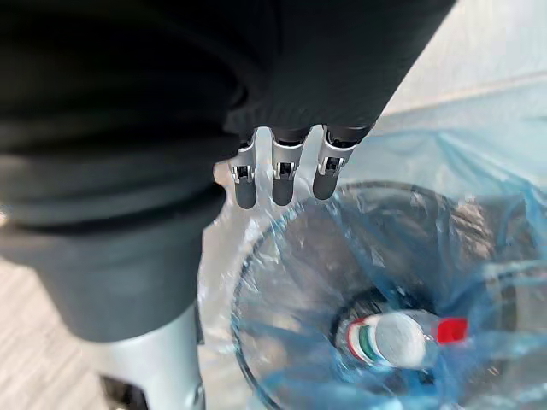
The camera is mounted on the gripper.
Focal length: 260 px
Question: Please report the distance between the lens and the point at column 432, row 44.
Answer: I'd estimate 17.2 centimeters.

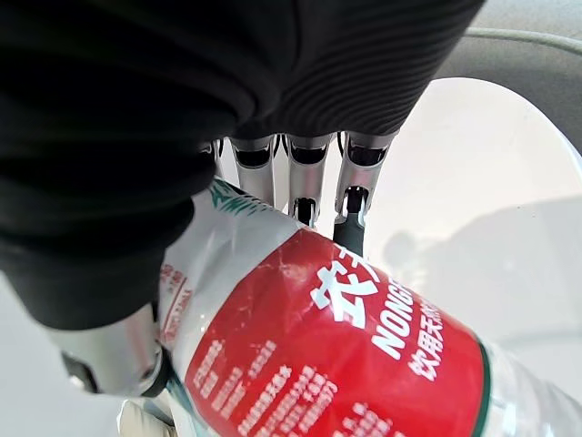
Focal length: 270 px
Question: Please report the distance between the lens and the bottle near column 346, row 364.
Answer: I'd estimate 6.8 centimeters.

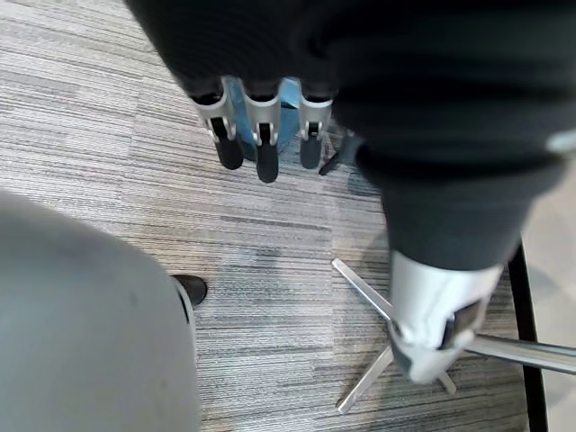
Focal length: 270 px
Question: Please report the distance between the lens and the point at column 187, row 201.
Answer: I'd estimate 57.0 centimeters.

